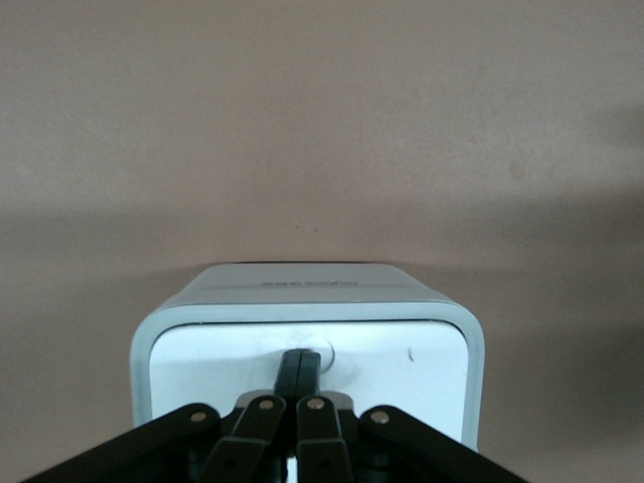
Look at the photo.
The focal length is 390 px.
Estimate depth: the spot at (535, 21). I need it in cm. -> That's 25.6 cm.
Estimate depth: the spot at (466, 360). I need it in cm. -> That's 15.4 cm.
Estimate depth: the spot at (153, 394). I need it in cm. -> That's 15.0 cm.
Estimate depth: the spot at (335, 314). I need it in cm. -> That's 14.9 cm.
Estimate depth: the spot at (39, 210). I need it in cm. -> That's 25.1 cm.
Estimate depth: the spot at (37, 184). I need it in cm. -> That's 24.8 cm.
